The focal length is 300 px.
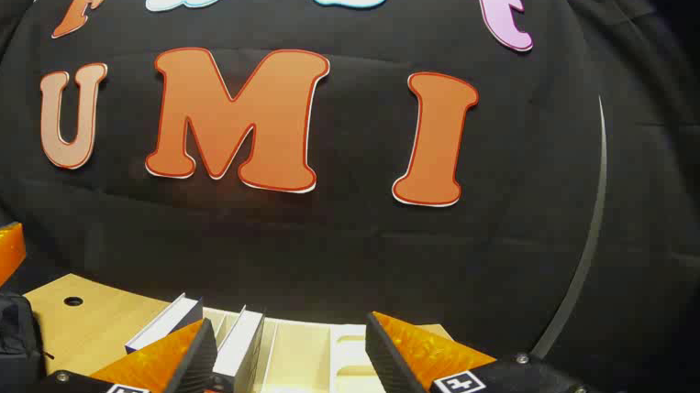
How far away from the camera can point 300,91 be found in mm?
518

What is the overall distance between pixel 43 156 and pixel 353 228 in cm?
86.0

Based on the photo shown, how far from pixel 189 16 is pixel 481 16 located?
0.681m

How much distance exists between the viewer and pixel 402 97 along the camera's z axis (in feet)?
1.788

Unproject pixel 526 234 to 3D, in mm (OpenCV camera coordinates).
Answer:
(467, 109, 662)

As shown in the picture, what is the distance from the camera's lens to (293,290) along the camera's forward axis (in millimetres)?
636

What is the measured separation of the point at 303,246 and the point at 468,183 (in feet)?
1.265

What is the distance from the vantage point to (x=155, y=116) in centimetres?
49.6

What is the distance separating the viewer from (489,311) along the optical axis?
71.1 cm

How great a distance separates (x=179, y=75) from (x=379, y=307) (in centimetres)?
74.6

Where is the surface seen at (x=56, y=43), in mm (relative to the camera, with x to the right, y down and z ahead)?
(-789, -521, 398)

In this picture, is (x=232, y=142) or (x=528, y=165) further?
(x=528, y=165)

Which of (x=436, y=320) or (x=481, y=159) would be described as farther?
(x=436, y=320)

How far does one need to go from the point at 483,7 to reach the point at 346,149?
22.07 inches

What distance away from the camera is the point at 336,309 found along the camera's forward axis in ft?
2.175

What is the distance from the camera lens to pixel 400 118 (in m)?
0.554

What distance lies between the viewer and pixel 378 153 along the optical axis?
565 millimetres

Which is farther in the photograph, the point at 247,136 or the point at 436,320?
the point at 436,320

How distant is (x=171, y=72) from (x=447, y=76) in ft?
1.885

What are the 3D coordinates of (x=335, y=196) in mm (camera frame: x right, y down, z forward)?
(-28, 0, 578)

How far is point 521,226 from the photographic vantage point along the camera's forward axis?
654mm
